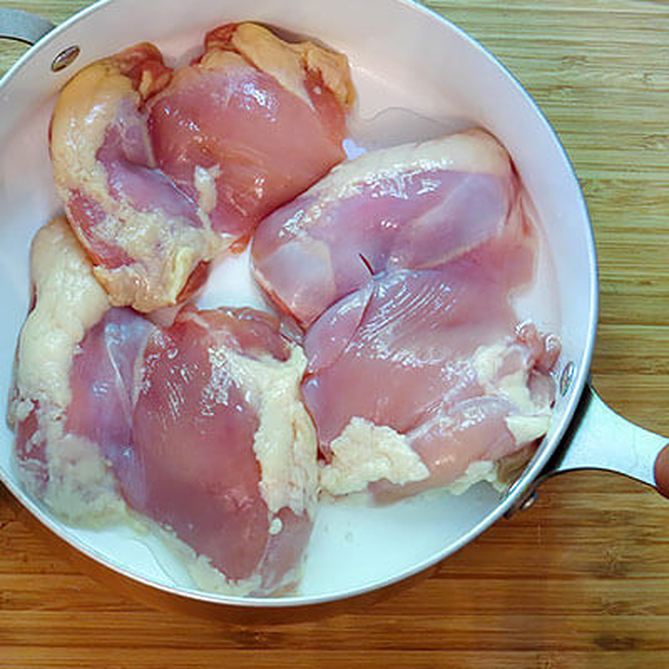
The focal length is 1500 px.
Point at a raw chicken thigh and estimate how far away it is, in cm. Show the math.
Position in the image: (166, 423)
Edges: (32, 280), (303, 547)
Size in pixels = √((303 − 32)² + (547 − 280)²) = 380 px
Actual size ≈ 15.8 cm
Depth = focal length × actual size ÷ size in pixels = 1500 × 15.8 ÷ 380 = 62.4 cm
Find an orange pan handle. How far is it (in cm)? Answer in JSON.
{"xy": [661, 469], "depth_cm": 55.7}
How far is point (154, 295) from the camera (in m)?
0.64
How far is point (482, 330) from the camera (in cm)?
63.9
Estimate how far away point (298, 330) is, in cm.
65.7
